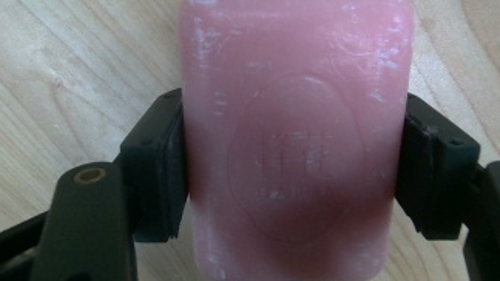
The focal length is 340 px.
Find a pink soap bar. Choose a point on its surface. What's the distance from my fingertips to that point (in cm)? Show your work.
Where the fingertips would meet: at (292, 121), depth ≈ 11.2 cm
Pink soap bar: at (295, 51), depth ≈ 6.3 cm
Forward = object depth - fingertip depth = 6.3 - 11.2 = -4.9 cm
Right of the fingertips ≈ -0.3 cm
Down from the fingertips ≈ -1.6 cm
Distance = √(forward² + right² + down²) = √((-4.9)² + (-0.3)² + (-1.6)²) = 5.2 cm
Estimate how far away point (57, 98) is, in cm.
10.2
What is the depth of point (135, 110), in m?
0.10
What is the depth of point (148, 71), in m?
0.10
